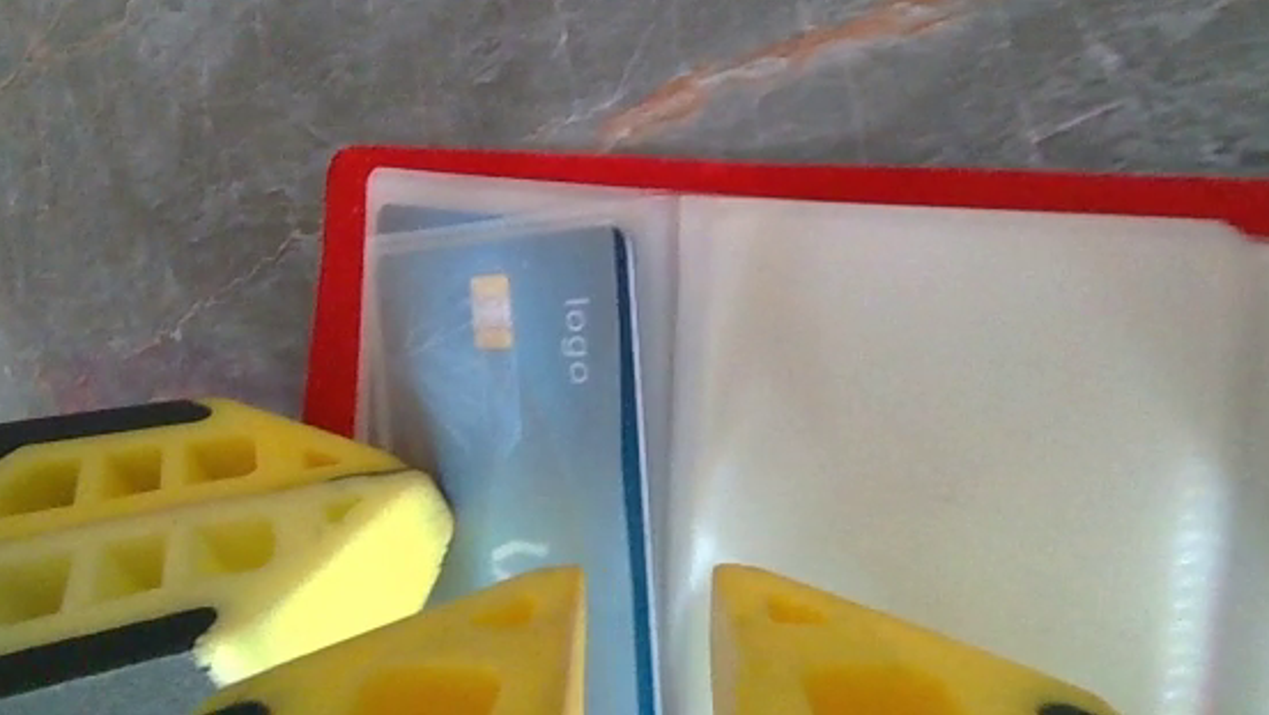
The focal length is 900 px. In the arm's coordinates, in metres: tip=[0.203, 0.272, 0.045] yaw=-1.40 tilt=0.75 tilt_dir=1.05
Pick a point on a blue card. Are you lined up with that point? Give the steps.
Blue card: at (509, 382)
Spot straight below the gripper: (765, 549)
Gap right in the image ≈ -0.040 m
Gap up in the image ≈ 0.019 m
Image right, in the arm's axes = (cos(yaw), sin(yaw)) = (cos(-1.40), sin(-1.40)) = (0.170, -0.985)
Image up, in the arm's axes = (-sin(yaw), cos(yaw)) = (0.985, 0.170)
Move = gap right × image right + gap up × image up = -0.040 × (0.170, -0.985) + 0.019 × (0.985, 0.170) = (0.012, 0.043) m
New position = tip + move = (0.203, 0.272) + (0.012, 0.043) = (0.215, 0.315) m
Length of the move = √(0.012² + 0.043²) = 0.045 m
Lined up (within 0.02 m)? 0.045 ≥ 0.02, so no
